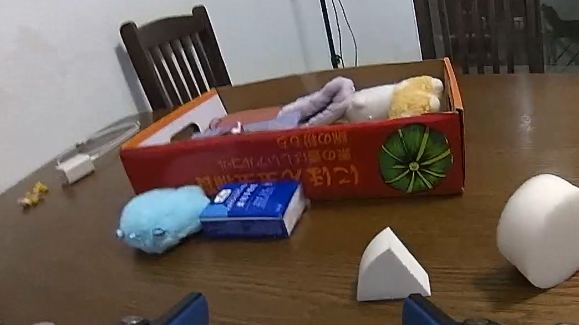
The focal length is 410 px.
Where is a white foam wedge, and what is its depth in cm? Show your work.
Location: (389, 267)
Edges: (388, 227), (394, 300)
Span in pixels = √((394 − 388)² + (300 − 227)²) = 73 px
Actual span ≈ 4.3 cm
Distance = focal length × actual span / span in pixels = 410 × 4.3 / 73 = 24.2 cm
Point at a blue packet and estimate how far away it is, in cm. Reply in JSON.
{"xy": [256, 217], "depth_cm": 30.9}
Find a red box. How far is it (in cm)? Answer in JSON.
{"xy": [306, 164], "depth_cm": 33.5}
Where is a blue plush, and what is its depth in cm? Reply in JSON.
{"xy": [159, 220], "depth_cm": 32.0}
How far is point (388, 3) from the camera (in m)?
1.768
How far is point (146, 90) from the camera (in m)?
0.972
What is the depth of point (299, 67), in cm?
200.5
